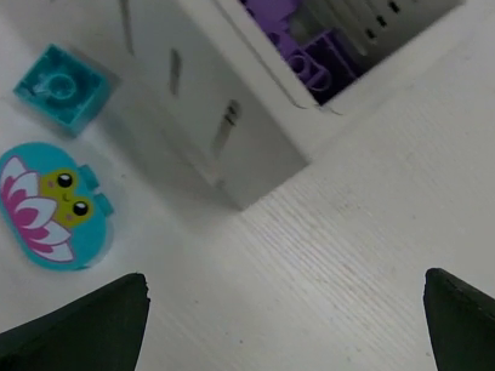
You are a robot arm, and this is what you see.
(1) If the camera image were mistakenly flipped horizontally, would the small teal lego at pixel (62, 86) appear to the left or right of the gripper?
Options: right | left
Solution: right
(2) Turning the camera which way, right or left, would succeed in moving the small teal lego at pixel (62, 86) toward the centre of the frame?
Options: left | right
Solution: left
